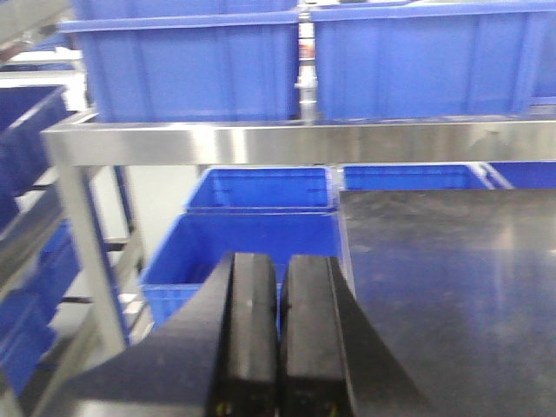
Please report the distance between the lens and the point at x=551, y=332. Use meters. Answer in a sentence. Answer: The point at x=551, y=332 lies at roughly 0.370 metres from the camera.
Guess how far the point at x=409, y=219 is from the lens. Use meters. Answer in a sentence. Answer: The point at x=409, y=219 lies at roughly 0.569 metres from the camera.
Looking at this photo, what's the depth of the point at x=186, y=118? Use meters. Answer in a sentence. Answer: The estimated depth of the point at x=186, y=118 from the camera is 0.690 metres.
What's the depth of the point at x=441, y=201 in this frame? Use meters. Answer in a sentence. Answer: Relative to the camera, the point at x=441, y=201 sits at a depth of 0.606 metres.
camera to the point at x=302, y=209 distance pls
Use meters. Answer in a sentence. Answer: As far as I can tell, the point at x=302, y=209 is 1.126 metres from the camera.
